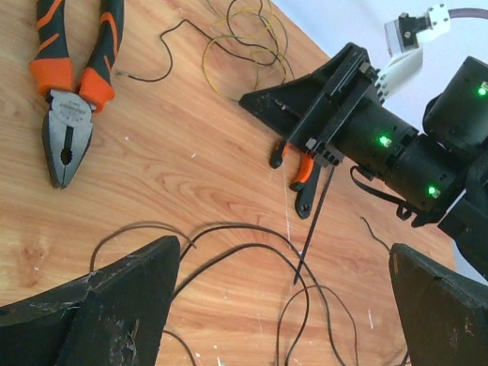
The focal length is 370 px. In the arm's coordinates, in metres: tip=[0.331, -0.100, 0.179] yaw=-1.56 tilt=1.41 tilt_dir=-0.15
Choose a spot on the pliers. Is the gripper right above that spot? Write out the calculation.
Pliers: at (67, 132)
Where the gripper would land: (113, 301)
Error right in the image ≈ -0.065 m
Error up in the image ≈ 0.100 m
Image right, in the arm's axes = (cos(yaw), sin(yaw)) = (cos(-1.56), sin(-1.56)) = (0.011, -1.000)
Image up, in the arm's axes = (-sin(yaw), cos(yaw)) = (1.000, 0.011)
Move = error right × image right + error up × image up = -0.065 × (0.011, -1.000) + 0.100 × (1.000, 0.011) = (0.099, 0.066) m
Goal = tip + move = (0.331, -0.100) + (0.099, 0.066) = (0.430, -0.034) m
Distance to move = √(0.099² + 0.066²) = 0.119 m
Lined up (within 0.02 m)? 0.119 ≥ 0.02, so no
